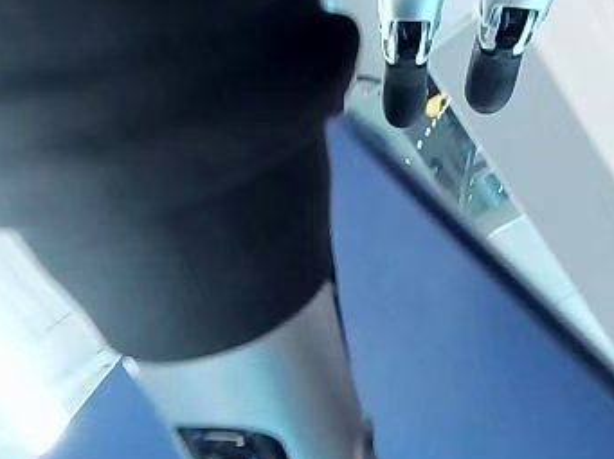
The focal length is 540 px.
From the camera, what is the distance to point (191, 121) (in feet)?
0.172

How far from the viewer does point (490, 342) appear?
0.141 m

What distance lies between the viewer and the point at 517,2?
0.150 meters

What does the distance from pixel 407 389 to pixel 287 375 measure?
3.25 inches

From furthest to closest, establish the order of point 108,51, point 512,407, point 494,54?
point 494,54
point 512,407
point 108,51

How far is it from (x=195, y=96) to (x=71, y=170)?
15 mm

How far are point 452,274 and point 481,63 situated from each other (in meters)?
0.076

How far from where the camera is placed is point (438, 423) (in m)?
0.142

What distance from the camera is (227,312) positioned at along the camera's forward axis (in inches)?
2.54

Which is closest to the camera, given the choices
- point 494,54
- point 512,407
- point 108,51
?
point 108,51

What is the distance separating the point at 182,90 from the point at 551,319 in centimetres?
12.3

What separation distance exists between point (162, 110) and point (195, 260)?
0.017 m

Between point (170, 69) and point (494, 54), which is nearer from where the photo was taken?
point (170, 69)

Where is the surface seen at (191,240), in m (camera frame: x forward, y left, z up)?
(0.060, 0.012, -0.001)

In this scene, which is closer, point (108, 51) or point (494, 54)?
point (108, 51)

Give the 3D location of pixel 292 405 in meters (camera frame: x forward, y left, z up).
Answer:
(0.074, 0.002, -0.024)

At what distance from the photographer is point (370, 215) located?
153mm

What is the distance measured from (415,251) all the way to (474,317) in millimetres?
24

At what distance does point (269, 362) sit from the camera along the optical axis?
6.9cm

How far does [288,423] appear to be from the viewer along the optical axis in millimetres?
75

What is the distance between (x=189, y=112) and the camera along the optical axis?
0.171 feet

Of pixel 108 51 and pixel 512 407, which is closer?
pixel 108 51

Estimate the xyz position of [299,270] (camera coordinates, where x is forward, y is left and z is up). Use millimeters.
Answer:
(66, 1, -5)
